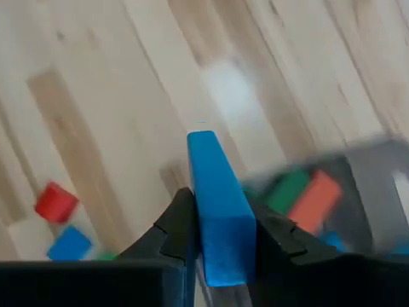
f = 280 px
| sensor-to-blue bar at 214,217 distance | 76 mm |
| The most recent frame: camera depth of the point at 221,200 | 85 mm |
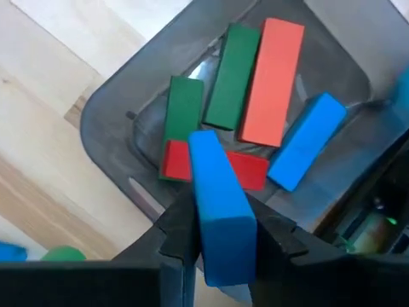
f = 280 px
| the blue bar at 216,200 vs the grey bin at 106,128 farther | The grey bin |
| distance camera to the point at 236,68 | 201 mm |
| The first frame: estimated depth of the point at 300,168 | 305 mm |
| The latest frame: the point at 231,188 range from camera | 91 mm |
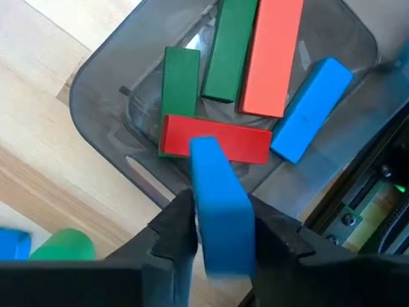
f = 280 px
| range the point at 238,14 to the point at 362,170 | 145 mm |
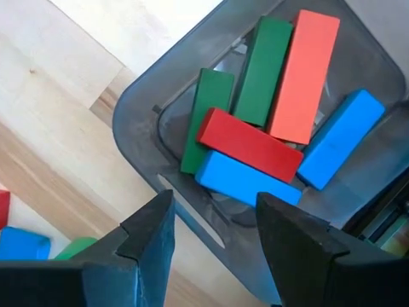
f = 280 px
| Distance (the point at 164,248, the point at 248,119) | 129 mm |
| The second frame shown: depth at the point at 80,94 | 207 mm |
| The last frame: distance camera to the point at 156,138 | 211 mm |
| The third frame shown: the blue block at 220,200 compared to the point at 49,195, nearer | The blue block at 220,200 |
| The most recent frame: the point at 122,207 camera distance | 214 mm |
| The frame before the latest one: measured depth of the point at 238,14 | 186 mm |
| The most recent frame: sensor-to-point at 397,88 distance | 221 mm |
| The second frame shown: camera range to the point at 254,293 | 89 mm |
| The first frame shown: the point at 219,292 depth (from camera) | 296 mm |
